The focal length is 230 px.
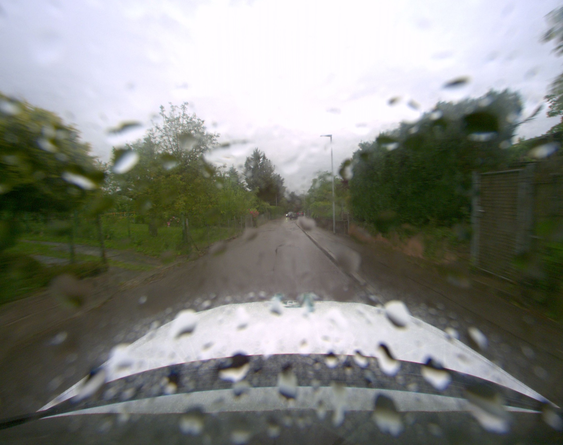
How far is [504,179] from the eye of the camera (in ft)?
11.4

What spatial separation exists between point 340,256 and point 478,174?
4.10 meters

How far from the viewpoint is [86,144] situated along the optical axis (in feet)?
11.7

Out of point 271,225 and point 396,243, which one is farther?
point 271,225

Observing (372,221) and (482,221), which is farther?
(372,221)

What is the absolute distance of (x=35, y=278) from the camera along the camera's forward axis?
359 centimetres

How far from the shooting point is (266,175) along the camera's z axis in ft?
199

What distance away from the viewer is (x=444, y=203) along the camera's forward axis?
14.7ft

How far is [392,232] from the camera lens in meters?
6.76

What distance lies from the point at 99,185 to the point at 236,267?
3.78 metres

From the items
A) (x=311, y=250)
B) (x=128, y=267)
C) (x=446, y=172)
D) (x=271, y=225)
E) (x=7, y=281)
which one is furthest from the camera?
(x=271, y=225)

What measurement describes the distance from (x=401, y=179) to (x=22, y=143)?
6.64 metres

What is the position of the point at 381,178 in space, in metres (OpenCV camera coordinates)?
(2.90, -1.25, 6.55)

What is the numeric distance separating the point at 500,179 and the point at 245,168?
195 feet

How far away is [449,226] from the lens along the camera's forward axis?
4.67 meters

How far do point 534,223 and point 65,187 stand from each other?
6.57 metres

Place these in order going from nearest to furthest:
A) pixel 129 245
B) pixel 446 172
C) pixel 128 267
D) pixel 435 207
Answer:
pixel 446 172
pixel 435 207
pixel 128 267
pixel 129 245

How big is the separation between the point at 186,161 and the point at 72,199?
6306mm

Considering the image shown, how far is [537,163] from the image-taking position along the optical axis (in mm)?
3027

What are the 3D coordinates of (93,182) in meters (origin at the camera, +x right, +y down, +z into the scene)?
(-2.89, -0.62, 3.66)

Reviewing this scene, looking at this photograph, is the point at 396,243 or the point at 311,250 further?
the point at 311,250

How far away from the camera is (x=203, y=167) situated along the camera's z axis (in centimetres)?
947

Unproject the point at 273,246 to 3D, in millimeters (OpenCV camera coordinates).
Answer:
(-334, 1102, 10992)
